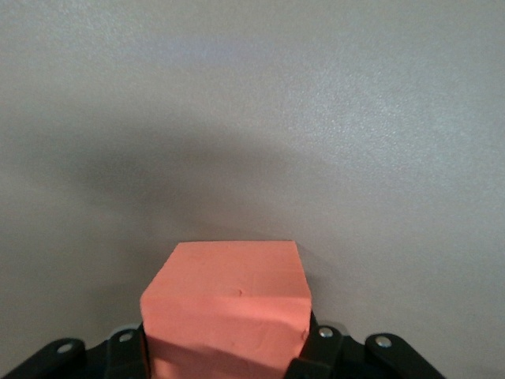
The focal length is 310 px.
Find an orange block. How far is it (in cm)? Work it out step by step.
Position in the image: (226, 305)
Endpoints: (141, 309), (310, 309)
Span in the image = 310 - 141 = 169 px
Real span ≈ 6.0 cm
Depth = focal length * real span / span in the image = 310 * 6.0 / 169 = 11.0 cm
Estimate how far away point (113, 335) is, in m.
0.114
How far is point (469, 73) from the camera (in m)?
0.145
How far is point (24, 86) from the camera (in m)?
0.154
